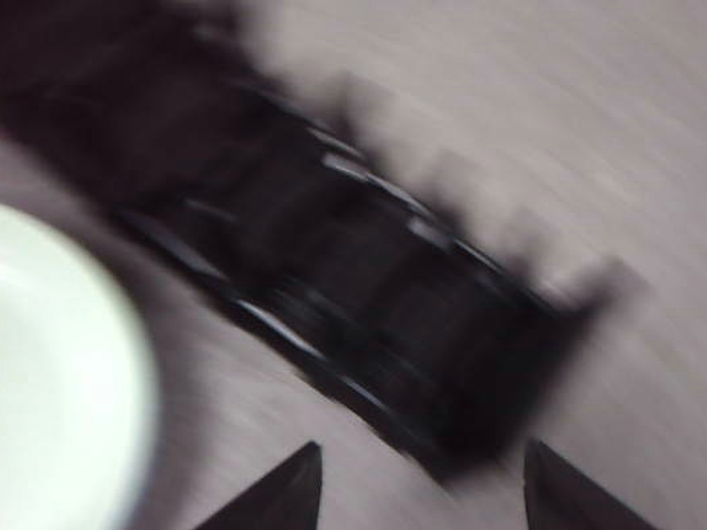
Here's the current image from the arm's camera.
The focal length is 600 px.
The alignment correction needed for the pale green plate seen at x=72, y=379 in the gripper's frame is 15.1 cm to the left and 4.7 cm down.
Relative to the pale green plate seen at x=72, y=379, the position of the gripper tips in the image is lower.
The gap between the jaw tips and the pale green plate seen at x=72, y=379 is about 20.4 cm.
